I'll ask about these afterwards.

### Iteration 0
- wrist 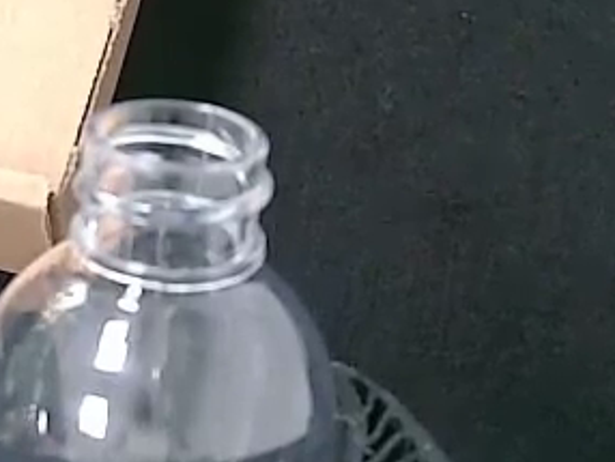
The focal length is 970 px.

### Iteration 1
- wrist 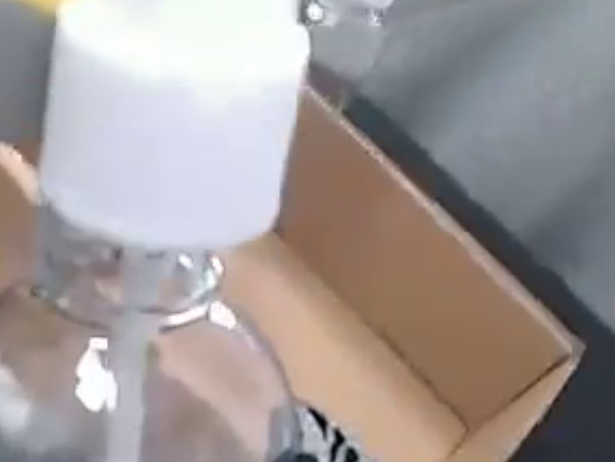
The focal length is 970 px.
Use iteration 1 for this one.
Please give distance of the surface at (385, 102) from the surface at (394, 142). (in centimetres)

Around 16.3 cm.

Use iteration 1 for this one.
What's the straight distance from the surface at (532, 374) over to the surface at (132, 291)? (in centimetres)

Around 27.8 cm.

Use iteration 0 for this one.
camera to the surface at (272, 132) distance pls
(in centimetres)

Around 25.7 cm.

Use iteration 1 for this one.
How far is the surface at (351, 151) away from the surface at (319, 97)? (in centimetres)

Around 2.4 cm.

